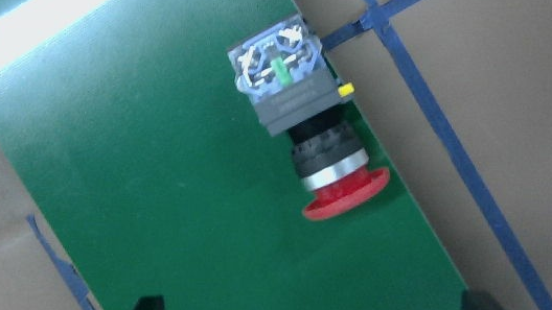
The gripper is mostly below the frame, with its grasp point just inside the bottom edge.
How far the fingers are from the yellow button at 347,89? A rough figure will do.
=> approx. 0.09 m
